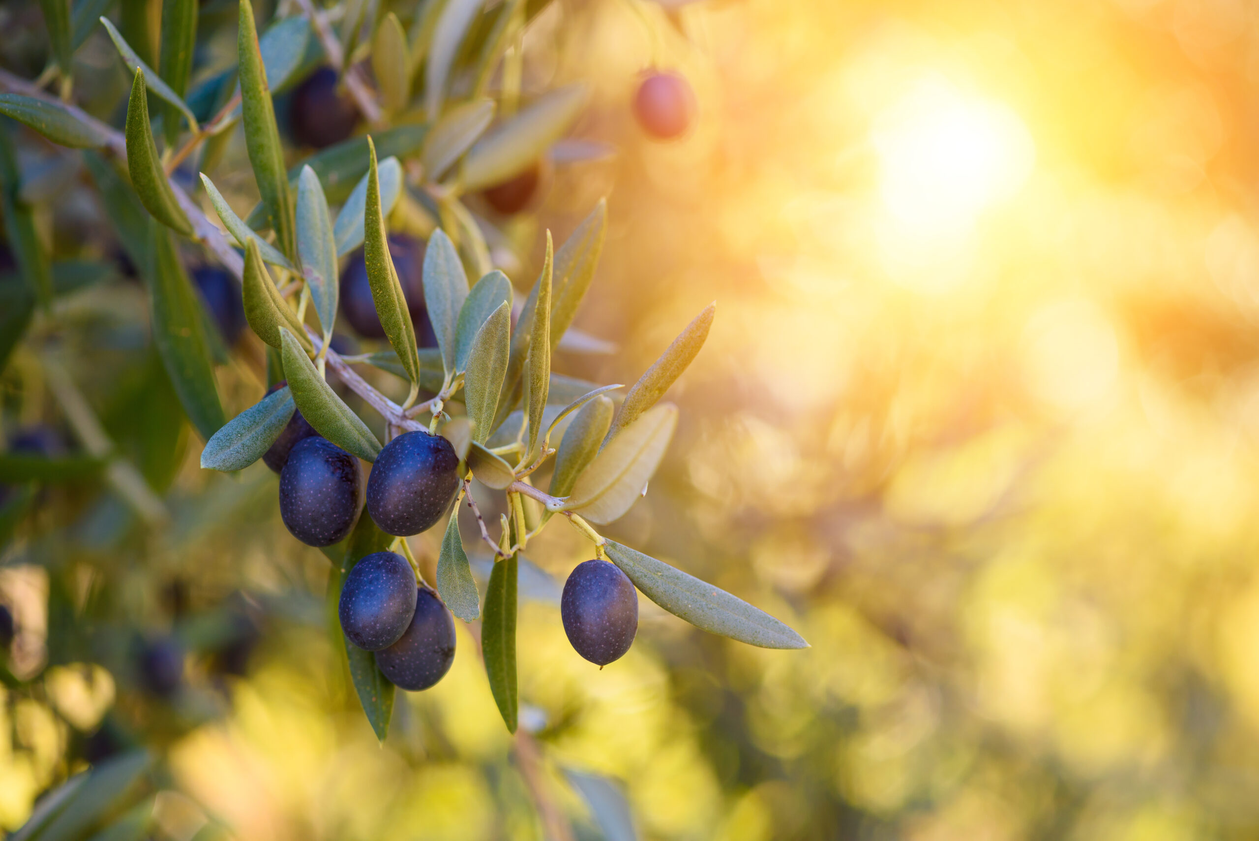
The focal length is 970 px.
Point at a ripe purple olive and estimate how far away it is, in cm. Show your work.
Location: (318, 492)
Endpoints: (318, 437), (318, 545)
Apparent size = 545 - 437 = 108 px
Physical size ~ 2.1 cm
Distance from the camera = focal length * physical size / apparent size = 970 * 2.1 / 108 = 18.9 cm
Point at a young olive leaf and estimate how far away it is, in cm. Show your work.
Location: (385, 276)
Endpoints: (368, 140), (416, 384)
Apparent size = sqrt((416 - 368)**2 + (384 - 140)**2) = 249 px
Physical size ~ 4.8 cm
Distance from the camera = focal length * physical size / apparent size = 970 * 4.8 / 249 = 18.7 cm
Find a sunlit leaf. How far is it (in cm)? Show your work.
Location: (703, 601)
Endpoints: (605, 548), (806, 646)
Apparent size = sqrt((806 - 605)**2 + (646 - 548)**2) = 224 px
Physical size ~ 4.3 cm
Distance from the camera = focal length * physical size / apparent size = 970 * 4.3 / 224 = 18.6 cm
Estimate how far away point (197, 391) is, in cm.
24.3
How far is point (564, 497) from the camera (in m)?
0.193
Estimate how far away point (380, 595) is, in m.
0.182
